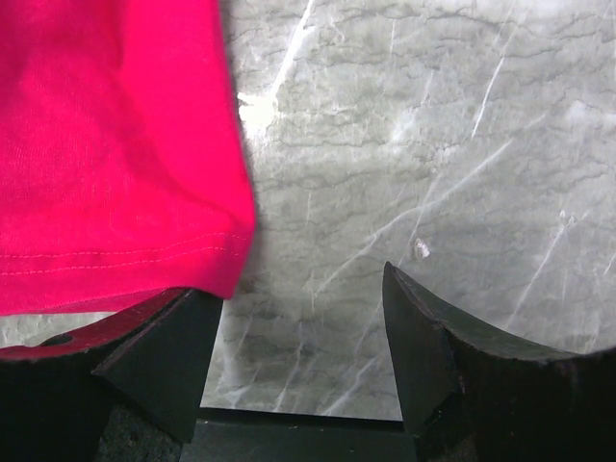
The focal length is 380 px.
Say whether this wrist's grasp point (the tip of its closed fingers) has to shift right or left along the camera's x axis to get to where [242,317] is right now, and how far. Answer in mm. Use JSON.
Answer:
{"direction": "left", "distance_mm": 25}

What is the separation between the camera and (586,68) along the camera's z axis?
0.142m

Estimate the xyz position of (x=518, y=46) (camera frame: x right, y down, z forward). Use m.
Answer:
(0.077, -0.069, 0.142)

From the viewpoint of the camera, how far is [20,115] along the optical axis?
0.137 metres

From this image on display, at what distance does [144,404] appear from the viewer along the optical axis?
0.270 feet

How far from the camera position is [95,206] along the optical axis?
0.462ft

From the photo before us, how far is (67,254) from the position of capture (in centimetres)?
14.2

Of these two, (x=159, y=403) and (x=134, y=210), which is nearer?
(x=159, y=403)

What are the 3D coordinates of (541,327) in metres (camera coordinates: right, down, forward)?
(0.092, 0.040, 0.152)

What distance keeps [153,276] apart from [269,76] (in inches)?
3.46

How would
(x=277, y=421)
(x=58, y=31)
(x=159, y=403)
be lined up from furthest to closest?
(x=277, y=421) → (x=58, y=31) → (x=159, y=403)

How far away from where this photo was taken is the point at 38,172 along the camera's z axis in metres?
0.139

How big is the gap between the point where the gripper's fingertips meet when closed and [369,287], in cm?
2.8

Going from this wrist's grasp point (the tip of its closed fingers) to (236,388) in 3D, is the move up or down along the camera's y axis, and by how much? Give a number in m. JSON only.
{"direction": "down", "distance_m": 0.049}

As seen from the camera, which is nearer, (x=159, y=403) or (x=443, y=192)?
(x=159, y=403)

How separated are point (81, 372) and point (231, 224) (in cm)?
8.6

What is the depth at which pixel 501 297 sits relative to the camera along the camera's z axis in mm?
152

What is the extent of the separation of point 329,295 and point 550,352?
0.094 meters

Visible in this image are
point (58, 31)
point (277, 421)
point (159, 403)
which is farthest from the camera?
point (277, 421)

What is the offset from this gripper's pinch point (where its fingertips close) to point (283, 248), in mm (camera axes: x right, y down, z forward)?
(-8, -11, 3)

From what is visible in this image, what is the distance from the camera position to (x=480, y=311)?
15.2 centimetres

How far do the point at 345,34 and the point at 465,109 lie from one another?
5.4 cm

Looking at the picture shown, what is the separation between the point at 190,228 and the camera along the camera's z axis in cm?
14.2

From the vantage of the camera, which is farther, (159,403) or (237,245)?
(237,245)

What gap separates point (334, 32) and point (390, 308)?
0.105m

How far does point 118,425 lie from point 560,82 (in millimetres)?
176

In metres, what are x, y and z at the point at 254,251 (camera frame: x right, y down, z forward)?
(-0.024, 0.009, 0.152)
